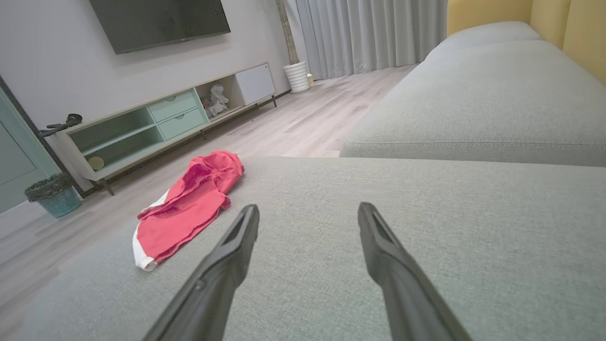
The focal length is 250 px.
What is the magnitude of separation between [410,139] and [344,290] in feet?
1.388

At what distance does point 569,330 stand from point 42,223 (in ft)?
8.427

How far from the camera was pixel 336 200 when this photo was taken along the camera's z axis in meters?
0.309

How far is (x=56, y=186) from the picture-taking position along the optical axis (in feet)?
5.122

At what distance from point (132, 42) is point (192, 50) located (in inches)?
23.70

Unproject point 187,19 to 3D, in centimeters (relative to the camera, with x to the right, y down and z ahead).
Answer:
(-107.0, -139.9, 237.1)

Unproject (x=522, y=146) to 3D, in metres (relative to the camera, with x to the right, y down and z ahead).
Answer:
(0.380, -0.043, 0.417)

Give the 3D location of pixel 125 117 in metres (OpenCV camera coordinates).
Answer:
(-1.381, -0.409, 1.932)

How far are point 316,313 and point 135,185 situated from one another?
2081 mm

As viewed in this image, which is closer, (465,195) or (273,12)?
(465,195)

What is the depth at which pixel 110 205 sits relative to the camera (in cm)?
160.9

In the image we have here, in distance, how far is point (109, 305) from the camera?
0.263 m

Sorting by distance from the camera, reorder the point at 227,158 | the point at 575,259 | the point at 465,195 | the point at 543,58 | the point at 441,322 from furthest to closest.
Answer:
1. the point at 543,58
2. the point at 227,158
3. the point at 465,195
4. the point at 575,259
5. the point at 441,322

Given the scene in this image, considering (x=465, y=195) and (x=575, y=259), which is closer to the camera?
(x=575, y=259)

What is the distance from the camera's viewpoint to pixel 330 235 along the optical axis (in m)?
0.253

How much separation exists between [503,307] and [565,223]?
10.9cm

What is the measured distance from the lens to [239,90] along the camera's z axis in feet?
8.663

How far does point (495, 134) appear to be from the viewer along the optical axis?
1.466ft

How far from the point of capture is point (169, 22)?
223.7 centimetres

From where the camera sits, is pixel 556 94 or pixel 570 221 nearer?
pixel 570 221

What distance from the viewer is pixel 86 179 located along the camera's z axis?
1.853m

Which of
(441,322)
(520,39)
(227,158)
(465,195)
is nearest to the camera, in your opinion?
(441,322)

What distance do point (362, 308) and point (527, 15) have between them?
276.6 centimetres
